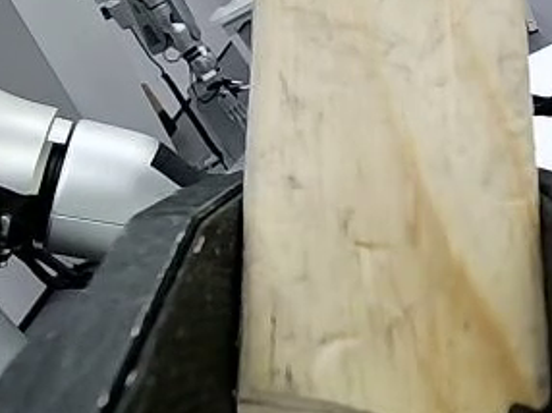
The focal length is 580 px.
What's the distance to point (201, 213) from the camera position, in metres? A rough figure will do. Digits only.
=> 0.08
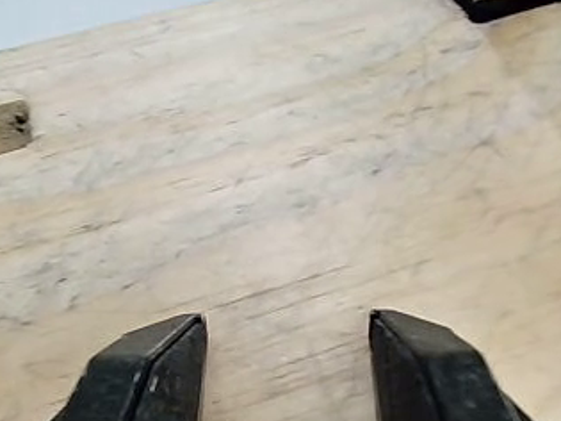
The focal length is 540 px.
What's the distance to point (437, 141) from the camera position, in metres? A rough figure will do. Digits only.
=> 0.13
